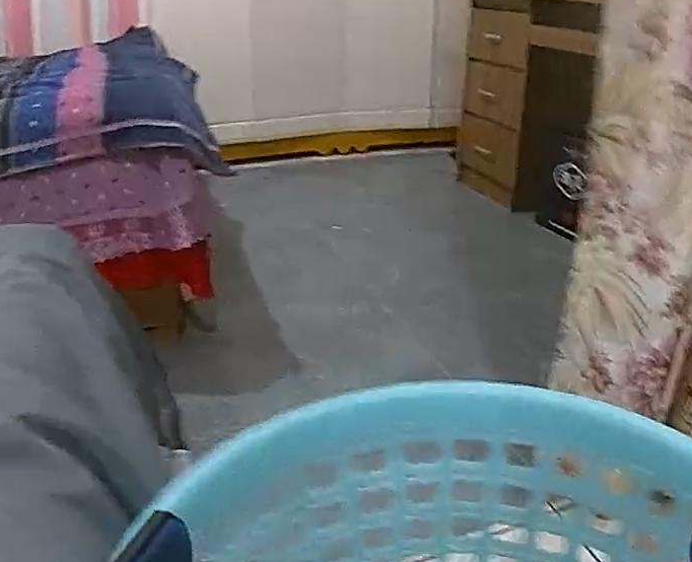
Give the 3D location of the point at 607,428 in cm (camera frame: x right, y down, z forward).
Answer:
(11.1, 6.3, 24.6)

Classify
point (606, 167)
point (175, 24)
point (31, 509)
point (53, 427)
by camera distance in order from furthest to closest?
point (175, 24) → point (606, 167) → point (53, 427) → point (31, 509)

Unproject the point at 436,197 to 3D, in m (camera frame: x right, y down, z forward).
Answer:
(0.304, -0.286, 2.100)

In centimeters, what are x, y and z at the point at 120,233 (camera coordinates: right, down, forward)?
(-41.3, -9.0, 108.8)

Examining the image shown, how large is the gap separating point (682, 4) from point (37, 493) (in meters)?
0.617

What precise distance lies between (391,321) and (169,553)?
4.136ft

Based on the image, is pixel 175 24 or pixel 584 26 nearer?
pixel 584 26

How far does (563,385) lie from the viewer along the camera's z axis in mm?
721

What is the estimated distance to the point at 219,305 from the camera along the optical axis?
1.420 m

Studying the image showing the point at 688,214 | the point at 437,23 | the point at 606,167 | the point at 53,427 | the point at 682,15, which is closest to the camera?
the point at 53,427

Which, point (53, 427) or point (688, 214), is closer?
point (53, 427)

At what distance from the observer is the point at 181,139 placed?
41.53 inches

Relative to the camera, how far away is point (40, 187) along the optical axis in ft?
3.312

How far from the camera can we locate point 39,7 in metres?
2.489

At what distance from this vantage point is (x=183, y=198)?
107.5cm

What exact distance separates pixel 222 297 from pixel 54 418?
3.932 ft

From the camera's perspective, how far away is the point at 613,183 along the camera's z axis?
599 mm

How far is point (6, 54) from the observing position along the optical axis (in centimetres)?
251.5

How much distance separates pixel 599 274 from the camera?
64.1cm

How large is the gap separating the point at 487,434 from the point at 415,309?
3.711 ft

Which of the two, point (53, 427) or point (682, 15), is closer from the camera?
point (53, 427)

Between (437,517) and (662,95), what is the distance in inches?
18.20

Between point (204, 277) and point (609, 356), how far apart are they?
785 millimetres
